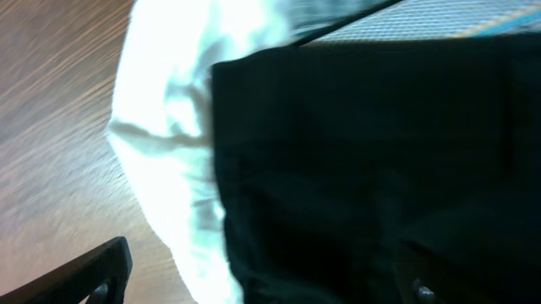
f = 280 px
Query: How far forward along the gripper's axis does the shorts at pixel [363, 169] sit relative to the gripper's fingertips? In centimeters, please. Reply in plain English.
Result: Counting only the direction the gripper points, the shorts at pixel [363, 169] is ahead of the jaw tips by 2.9 centimeters.
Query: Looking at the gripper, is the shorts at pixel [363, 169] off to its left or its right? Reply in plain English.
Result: Compared with the jaws, the shorts at pixel [363, 169] is off to the right.
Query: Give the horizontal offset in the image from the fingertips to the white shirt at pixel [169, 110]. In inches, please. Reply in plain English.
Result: Measured sideways from the fingers, the position of the white shirt at pixel [169, 110] is 1.9 inches to the left.
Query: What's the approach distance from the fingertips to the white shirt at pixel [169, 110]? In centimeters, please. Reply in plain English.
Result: For the fingertips to be even with the white shirt at pixel [169, 110], the arm must advance 5.9 centimeters.
